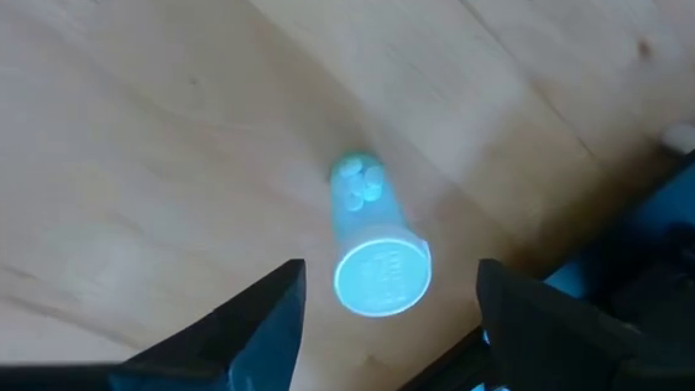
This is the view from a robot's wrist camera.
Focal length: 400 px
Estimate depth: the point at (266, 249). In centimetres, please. 18.0 centimetres
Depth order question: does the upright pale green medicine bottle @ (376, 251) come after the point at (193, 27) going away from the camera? nope
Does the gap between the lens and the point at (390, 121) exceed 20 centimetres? nope
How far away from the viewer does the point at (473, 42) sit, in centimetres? 14.4 centimetres
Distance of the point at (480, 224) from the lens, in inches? 7.2 inches
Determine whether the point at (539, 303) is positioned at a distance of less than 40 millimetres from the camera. nope
